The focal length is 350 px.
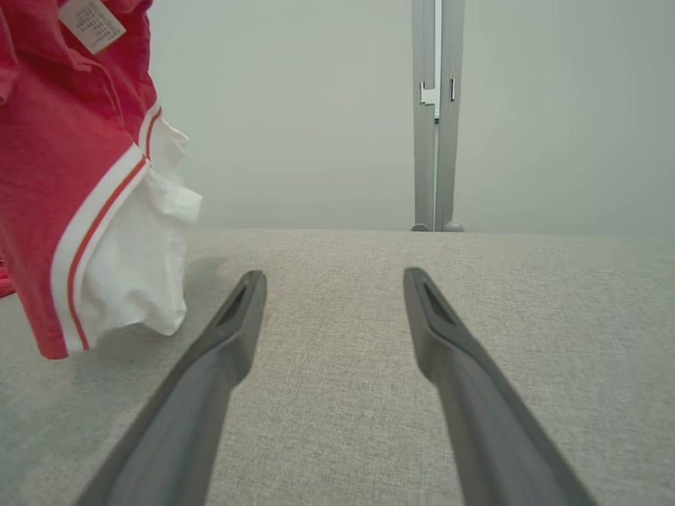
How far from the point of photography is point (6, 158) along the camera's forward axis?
0.175 metres

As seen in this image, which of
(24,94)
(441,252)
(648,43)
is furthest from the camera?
(648,43)

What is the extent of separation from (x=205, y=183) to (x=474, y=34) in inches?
24.73

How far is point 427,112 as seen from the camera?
24.24 inches

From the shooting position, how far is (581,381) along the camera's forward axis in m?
0.214

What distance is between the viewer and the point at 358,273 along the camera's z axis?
34.1cm

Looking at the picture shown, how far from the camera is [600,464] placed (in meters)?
0.174

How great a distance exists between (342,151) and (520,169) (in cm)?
32.4

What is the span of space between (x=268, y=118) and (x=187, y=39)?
21.7 cm

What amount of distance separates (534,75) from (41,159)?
63.8 centimetres

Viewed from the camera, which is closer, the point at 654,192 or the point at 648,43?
the point at 648,43

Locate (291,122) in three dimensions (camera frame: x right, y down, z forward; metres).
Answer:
(-0.092, -0.261, 0.688)

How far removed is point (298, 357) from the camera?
0.252 m

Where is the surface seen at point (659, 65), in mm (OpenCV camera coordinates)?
(465, -270, 493)

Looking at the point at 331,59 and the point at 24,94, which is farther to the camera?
the point at 331,59

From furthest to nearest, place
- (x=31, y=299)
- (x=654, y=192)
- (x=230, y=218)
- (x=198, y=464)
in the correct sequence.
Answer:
(x=230, y=218) → (x=654, y=192) → (x=31, y=299) → (x=198, y=464)

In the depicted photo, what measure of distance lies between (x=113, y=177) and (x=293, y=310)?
0.549 ft

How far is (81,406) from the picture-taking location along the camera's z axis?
9.40 inches

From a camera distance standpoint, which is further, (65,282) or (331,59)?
(331,59)

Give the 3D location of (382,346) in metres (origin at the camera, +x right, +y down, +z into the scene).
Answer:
(0.032, 0.068, 0.253)

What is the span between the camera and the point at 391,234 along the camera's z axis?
1.430 ft

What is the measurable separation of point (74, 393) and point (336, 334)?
0.672 feet

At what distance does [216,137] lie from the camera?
2.468 ft
